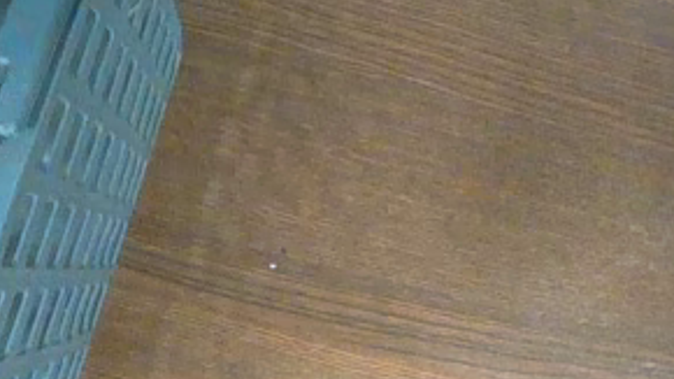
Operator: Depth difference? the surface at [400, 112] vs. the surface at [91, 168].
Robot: 5.9 inches.
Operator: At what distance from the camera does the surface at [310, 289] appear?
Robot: 19.1 inches.
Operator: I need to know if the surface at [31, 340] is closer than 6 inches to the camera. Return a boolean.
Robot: False
